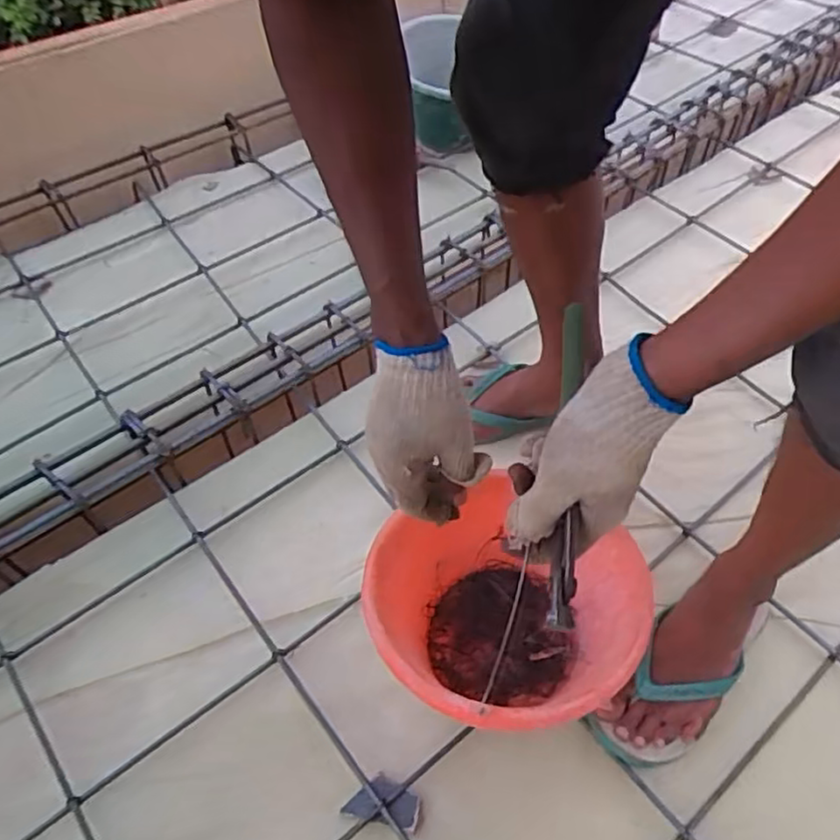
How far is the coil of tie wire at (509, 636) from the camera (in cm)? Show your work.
Endpoints: (426, 640), (574, 640)
True size ≈ 15.5 cm
Size in pixels = 574 - 426 = 148 px
Focal length ≈ 680 px
Distance from the camera = focal length × true size / size in pixels = 680 × 15.5 / 148 = 71.2 cm
